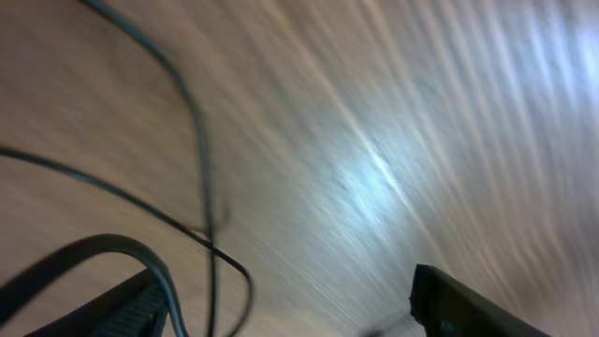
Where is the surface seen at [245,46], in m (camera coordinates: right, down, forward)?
(-0.023, -0.055, 0.137)

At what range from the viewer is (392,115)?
0.527ft

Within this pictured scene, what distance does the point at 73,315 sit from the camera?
0.061 metres

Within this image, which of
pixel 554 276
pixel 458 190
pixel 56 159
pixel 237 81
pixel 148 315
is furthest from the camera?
pixel 554 276

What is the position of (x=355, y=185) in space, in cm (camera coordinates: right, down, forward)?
(3.6, 1.1, 18.7)

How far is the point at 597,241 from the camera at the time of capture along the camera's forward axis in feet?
0.747

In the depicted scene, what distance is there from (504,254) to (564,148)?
0.314ft

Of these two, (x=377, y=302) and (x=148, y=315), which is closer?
(x=148, y=315)

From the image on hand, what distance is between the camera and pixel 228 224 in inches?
7.97

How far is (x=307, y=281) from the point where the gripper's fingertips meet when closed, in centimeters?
15.8

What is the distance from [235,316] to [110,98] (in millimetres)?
210

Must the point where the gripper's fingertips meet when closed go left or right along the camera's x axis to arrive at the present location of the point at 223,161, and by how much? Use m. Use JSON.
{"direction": "left", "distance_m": 0.041}

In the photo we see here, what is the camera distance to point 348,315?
0.275m

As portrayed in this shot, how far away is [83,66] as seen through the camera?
0.459 ft

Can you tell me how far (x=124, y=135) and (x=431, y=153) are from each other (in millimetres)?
171

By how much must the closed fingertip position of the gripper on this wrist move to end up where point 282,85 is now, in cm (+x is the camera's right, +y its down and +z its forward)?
(-0.7, -7.5, 5.4)

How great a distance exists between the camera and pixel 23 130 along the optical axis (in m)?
0.157

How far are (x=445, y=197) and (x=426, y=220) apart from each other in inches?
0.84

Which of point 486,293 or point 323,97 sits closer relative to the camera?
point 323,97

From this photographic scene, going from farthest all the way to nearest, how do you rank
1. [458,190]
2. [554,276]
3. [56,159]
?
[554,276], [458,190], [56,159]

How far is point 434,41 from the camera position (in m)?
0.139

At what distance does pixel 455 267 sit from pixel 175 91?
237mm

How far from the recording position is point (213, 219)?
0.199m

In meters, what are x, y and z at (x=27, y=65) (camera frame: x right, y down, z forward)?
(-0.124, -0.047, 0.139)

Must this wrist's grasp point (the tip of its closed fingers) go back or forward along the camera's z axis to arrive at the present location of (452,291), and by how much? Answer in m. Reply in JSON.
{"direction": "back", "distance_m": 0.020}

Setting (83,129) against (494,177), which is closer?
(83,129)

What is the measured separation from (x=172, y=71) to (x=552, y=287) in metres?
0.341
